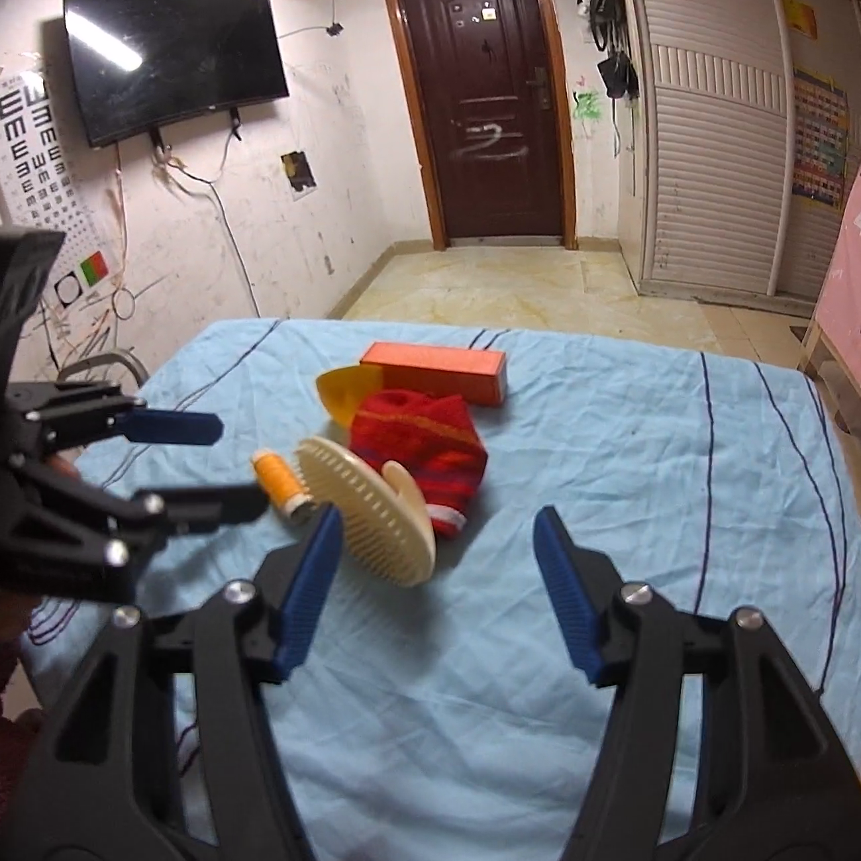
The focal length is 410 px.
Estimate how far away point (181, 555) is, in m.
0.19
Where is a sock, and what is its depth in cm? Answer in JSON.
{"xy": [424, 444], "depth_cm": 19.6}
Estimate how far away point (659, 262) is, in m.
1.60
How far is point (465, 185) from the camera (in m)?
2.17
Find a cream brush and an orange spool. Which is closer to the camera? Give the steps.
Cream brush: pixel (375, 514), depth ≈ 14.2 cm
Orange spool: pixel (280, 479), depth ≈ 20.5 cm
Comparison: 14.2 < 20.5
Answer: cream brush
